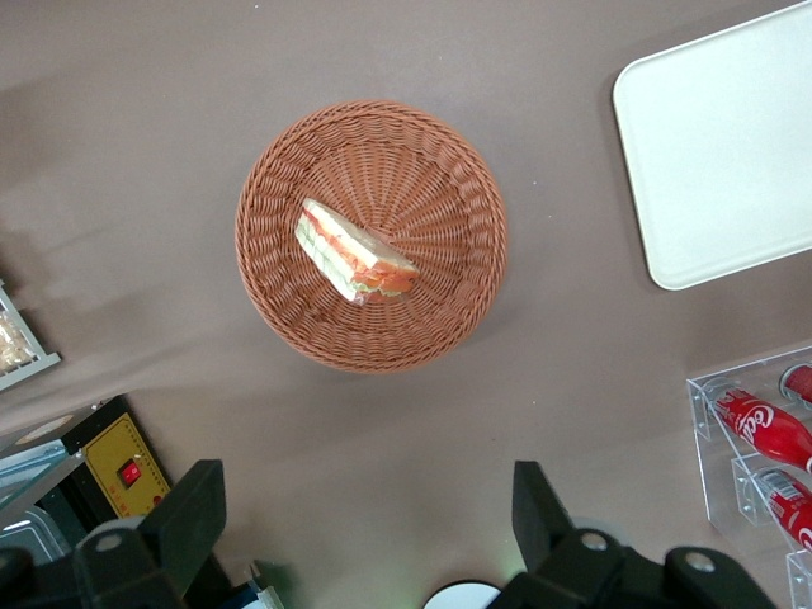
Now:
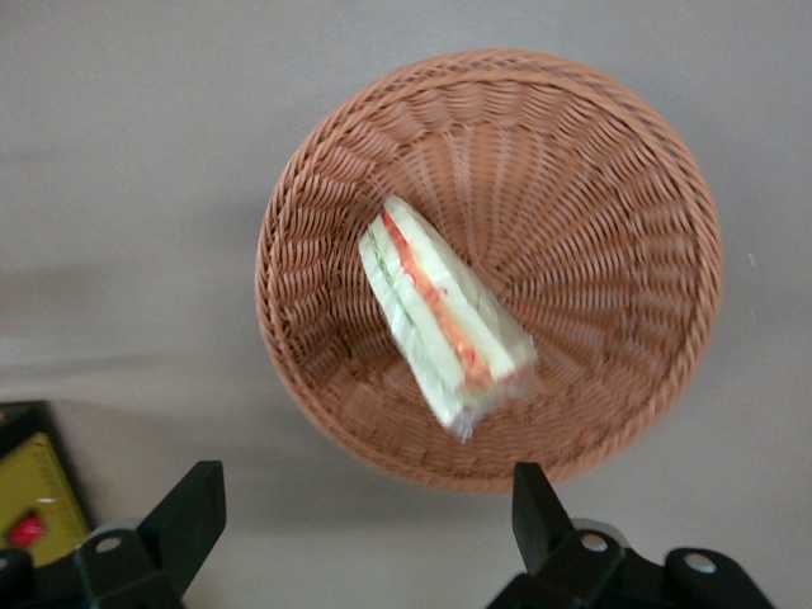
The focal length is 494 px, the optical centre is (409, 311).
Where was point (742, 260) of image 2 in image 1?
[529, 185]
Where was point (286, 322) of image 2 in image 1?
[262, 288]
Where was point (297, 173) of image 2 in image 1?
[247, 196]
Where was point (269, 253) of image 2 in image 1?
[243, 247]
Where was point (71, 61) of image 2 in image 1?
[109, 171]
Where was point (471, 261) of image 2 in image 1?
[363, 225]
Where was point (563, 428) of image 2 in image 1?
[451, 316]
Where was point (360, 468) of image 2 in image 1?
[339, 388]
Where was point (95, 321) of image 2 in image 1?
[147, 328]
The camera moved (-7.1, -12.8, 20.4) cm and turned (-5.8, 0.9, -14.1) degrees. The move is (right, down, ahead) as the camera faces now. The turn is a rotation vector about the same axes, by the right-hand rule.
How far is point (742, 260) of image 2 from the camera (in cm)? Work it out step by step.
In image 1: (529, 185)
Lens distortion: small
With the camera's turn undone = (529, 185) rotated by (5.8, -0.9, 14.1) degrees = (558, 165)
Disparity in x = 558 − 742 = -184 px
Pixels from centre = 558 − 409 = 149 px
Depth = (focal length × move right − pixels from centre × move ahead) / disparity = (494 × (-7.1) − 149 × 20.4) / (-184) = (-3507.4 − 3039.6) / (-184) = -6547 / (-184) = 35.6 cm
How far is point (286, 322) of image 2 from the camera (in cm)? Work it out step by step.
In image 1: (262, 288)
Lens distortion: small
With the camera's turn undone = (262, 288) rotated by (5.8, -0.9, 14.1) degrees = (268, 201)
Disparity in y = 201 − 322 = -121 px
Pixels from centre = 201 − 311 = -110 px
Depth = (focal length × move down − pixels from centre × move ahead) / disparity = (494 × (-12.8) − (-110) × 20.4) / (-121) = (-6323.2 − (-2244)) / (-121) = -4079.2 / (-121) = 33.7 cm
